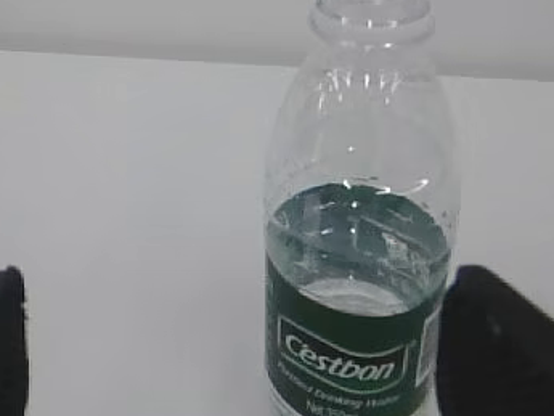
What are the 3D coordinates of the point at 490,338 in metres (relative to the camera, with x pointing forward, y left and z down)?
(0.103, -0.027, 0.016)

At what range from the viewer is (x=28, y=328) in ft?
1.10

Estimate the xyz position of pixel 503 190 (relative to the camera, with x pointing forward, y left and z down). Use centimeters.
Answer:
(40.6, -11.4, -0.9)

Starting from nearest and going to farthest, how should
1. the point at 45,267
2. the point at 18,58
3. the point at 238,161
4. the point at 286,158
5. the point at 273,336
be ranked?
the point at 286,158 → the point at 273,336 → the point at 45,267 → the point at 238,161 → the point at 18,58

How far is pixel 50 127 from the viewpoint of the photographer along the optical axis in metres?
0.46

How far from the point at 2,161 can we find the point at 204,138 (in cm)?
11.3

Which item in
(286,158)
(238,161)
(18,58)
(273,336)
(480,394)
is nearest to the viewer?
(480,394)

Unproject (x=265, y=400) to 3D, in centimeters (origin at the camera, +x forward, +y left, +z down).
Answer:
(30.8, 0.5, 7.2)

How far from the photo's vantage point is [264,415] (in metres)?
0.30

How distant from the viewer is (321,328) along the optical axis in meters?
0.24

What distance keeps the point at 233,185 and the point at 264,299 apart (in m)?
0.08

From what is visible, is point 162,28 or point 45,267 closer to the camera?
point 45,267

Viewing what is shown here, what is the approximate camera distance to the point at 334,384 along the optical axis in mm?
254

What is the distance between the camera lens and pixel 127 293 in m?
0.35

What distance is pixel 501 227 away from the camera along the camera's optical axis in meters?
0.38

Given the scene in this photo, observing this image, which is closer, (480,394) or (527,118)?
(480,394)

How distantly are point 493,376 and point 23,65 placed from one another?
475 mm

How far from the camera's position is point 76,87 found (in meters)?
0.49

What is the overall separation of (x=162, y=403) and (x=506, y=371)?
22.6cm

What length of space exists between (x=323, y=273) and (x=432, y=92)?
0.912ft

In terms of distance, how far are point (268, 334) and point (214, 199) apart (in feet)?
0.47

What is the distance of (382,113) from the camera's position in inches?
8.33
